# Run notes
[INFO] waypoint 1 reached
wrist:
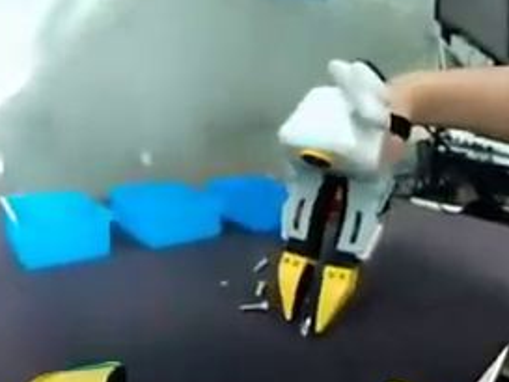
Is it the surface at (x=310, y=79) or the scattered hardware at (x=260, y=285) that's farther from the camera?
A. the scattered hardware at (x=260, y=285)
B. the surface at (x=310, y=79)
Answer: B.
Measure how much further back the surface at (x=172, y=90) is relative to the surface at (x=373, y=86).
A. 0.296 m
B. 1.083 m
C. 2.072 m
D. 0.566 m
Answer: D.
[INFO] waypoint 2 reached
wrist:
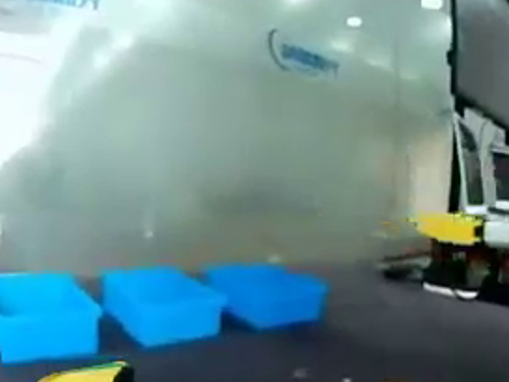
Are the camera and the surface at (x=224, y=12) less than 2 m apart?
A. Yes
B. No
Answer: A.
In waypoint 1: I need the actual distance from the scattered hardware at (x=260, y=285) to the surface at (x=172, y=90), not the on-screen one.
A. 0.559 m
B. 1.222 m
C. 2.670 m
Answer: A.
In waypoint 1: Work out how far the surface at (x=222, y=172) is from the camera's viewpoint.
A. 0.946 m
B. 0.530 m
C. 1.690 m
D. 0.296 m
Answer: A.
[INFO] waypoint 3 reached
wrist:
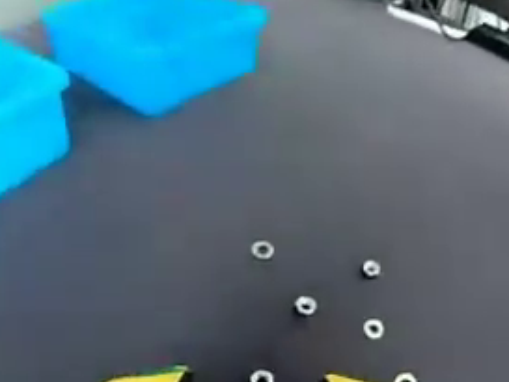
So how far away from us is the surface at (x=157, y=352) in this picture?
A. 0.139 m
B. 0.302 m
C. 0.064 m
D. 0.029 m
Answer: A.
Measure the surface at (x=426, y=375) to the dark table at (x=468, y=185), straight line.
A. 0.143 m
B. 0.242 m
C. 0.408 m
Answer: A.
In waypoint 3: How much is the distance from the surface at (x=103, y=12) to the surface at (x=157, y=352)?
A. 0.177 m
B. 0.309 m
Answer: B.
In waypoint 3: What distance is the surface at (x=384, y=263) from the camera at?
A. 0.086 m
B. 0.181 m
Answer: B.
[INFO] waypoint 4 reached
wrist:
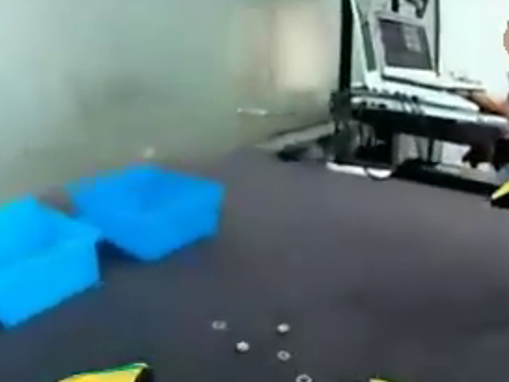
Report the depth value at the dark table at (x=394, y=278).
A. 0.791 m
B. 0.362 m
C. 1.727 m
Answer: B.
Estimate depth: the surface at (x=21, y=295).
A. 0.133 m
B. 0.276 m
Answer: B.
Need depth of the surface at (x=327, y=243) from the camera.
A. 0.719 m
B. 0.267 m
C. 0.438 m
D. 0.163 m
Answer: C.
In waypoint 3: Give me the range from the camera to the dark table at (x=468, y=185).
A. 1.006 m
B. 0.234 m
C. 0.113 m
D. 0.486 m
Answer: B.
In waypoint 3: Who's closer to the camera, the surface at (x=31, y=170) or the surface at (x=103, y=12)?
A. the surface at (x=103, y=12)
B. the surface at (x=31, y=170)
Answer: B.
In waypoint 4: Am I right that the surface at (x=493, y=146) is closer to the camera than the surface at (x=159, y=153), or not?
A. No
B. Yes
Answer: A.
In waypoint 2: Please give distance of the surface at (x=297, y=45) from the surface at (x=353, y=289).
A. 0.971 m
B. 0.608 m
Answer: B.
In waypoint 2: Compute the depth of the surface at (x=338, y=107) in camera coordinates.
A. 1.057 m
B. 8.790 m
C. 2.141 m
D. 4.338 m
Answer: A.
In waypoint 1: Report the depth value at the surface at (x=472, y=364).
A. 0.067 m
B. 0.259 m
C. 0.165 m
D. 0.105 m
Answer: B.
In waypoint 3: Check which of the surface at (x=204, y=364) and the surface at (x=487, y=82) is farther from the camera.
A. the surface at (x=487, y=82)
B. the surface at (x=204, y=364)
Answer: A.
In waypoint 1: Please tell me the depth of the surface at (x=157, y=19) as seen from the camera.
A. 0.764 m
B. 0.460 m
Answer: A.
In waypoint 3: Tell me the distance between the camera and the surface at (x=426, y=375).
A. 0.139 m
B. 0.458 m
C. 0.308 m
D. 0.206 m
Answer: A.
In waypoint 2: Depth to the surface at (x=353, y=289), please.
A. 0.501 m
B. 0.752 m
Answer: B.
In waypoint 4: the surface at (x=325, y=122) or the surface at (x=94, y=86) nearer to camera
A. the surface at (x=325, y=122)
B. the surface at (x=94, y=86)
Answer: B.
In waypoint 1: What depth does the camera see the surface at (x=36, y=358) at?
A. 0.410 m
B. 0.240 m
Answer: B.
